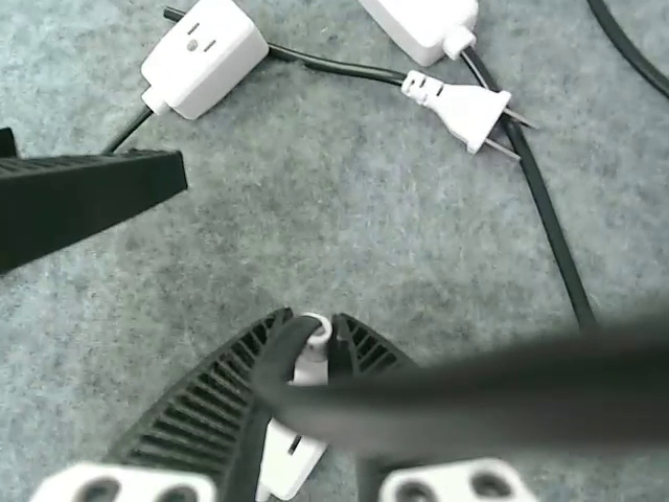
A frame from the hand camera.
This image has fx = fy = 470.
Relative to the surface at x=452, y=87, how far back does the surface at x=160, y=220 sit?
Just about 27 mm.

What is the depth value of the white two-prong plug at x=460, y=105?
Close to 178 mm.

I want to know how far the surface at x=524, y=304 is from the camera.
It's roughly 171 mm from the lens.

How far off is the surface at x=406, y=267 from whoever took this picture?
182 mm, roughly.

